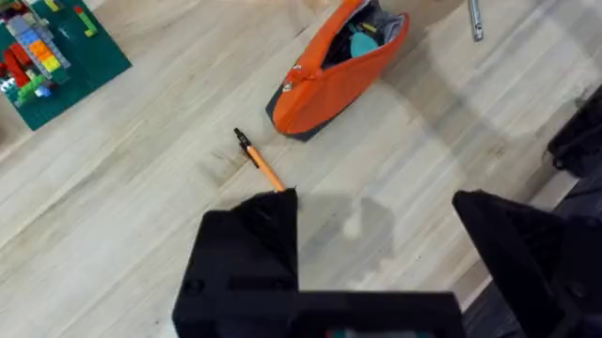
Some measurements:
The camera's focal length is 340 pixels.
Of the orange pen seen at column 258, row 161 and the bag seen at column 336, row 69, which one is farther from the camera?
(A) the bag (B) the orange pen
B
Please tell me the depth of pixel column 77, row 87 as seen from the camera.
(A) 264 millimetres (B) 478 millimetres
B
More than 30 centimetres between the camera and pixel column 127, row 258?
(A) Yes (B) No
A
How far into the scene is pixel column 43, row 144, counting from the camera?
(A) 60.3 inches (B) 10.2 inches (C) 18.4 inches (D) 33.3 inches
C
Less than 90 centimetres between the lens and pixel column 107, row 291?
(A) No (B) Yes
B
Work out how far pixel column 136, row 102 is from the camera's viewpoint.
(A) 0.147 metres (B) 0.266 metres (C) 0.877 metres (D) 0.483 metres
D
